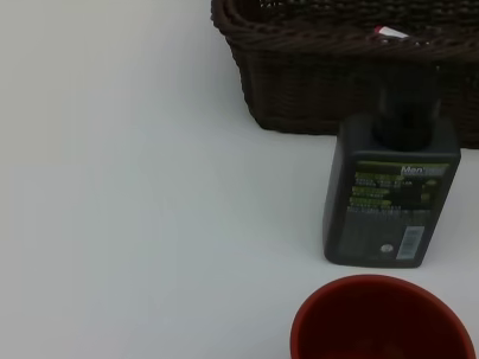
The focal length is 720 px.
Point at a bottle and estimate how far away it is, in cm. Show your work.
Position in the image: (396, 155)
Endpoints: (335, 157), (452, 181)
Size in the image = sqrt((452 - 335)^2 + (181 - 157)^2) = 119 px
Physical size: about 6.7 cm
Depth = focal length * physical size / size in the image = 720 * 6.7 / 119 = 40.5 cm
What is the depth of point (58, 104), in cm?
57.5
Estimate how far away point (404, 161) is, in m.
0.399
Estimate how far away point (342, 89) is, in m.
0.502
